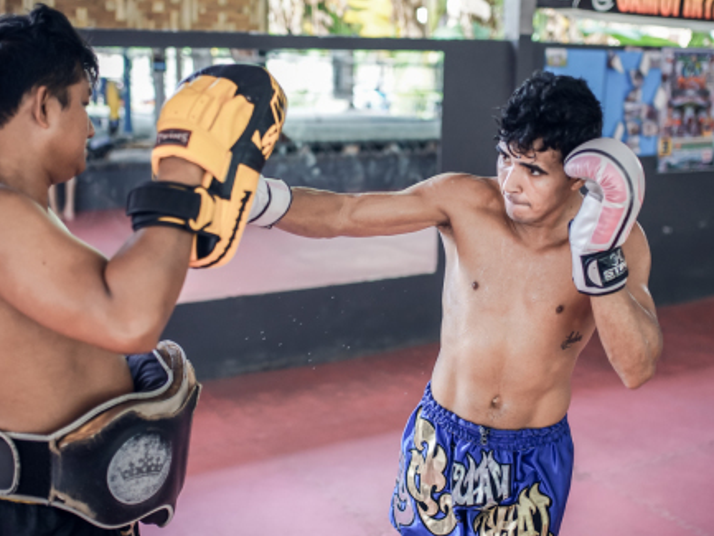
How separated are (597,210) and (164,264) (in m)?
0.93

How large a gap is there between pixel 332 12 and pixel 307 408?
7457 millimetres

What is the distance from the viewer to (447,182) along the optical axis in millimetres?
2149

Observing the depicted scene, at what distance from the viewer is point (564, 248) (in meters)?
1.99

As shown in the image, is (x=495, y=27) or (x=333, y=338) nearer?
(x=333, y=338)

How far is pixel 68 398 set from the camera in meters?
1.44

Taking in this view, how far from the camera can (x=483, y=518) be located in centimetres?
194

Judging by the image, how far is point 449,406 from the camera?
2067 mm

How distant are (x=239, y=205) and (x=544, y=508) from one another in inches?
43.8

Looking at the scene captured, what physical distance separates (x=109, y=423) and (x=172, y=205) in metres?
0.43

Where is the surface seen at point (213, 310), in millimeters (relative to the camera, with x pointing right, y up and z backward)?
(-798, -238, -4426)

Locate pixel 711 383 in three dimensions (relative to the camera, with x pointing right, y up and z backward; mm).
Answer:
(2076, -676, -4580)

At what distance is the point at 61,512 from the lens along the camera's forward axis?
147cm

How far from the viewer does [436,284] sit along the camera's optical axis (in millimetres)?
5149

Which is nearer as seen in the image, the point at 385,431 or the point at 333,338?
the point at 385,431

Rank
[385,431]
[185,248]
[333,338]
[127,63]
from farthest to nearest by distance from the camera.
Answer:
[127,63], [333,338], [385,431], [185,248]

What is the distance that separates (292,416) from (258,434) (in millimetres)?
265

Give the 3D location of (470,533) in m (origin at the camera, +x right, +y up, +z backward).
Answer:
(0.28, -0.66, -1.96)

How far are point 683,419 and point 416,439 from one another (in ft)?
8.33

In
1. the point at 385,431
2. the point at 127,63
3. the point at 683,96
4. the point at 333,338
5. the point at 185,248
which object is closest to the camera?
the point at 185,248

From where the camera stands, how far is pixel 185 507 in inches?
125

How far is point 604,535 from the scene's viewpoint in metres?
3.01
